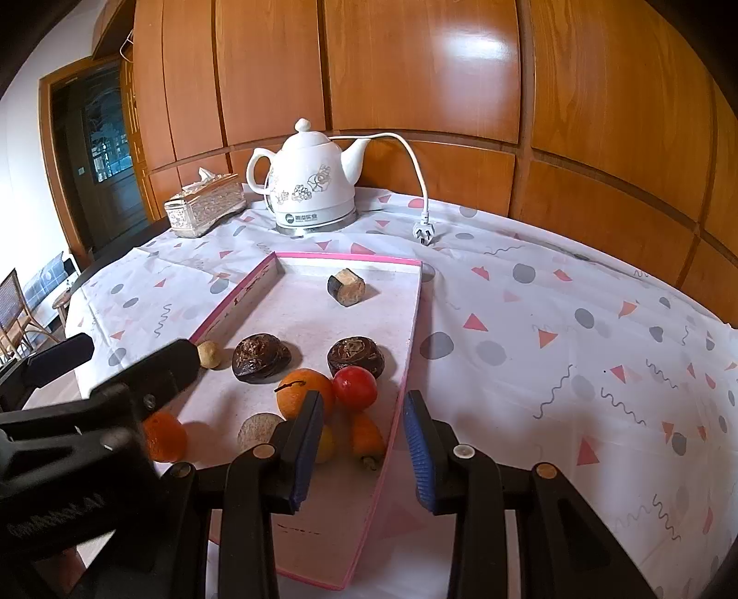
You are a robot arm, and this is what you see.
The distance between the camera and the yellow fruit located at 326,448 comes out to 6.1 inches.
Measured across, the tomato located at 354,385 comes to 1.0 inches.
Depth-wise, of the pink-rimmed tray and the tomato located at 354,385, the nearer is the tomato.
